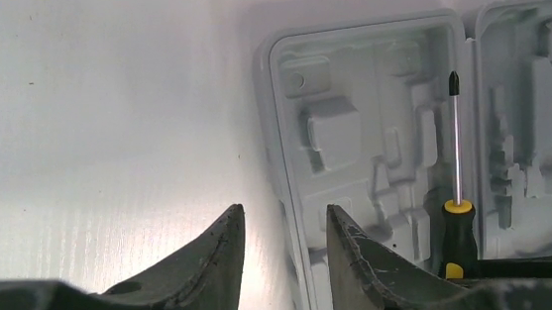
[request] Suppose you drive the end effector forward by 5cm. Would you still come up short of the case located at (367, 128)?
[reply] Yes
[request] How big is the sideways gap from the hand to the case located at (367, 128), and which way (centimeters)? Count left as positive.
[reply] -4.5
